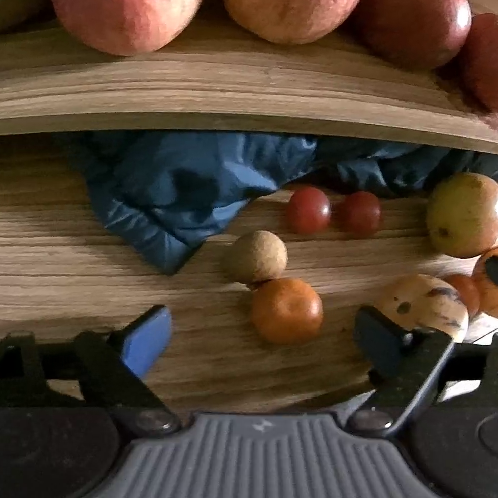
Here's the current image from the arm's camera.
how wide would u say the little brown round fruit seen at (256, 257) is
Roughly is fine.
3 centimeters
please estimate depth for the wooden table seen at (9, 275)
Roughly is fine.
15 centimeters
How do the wooden shelf seen at (210, 89) and the little brown round fruit seen at (256, 257) compare, which is closer to the camera?
the wooden shelf
Report the depth value at the small orange seen at (287, 311). Roughly is fine.
16 centimeters
How far is the dark blue cloth seen at (180, 194) from me, looking through this camera? Roughly is fine.
17 centimeters
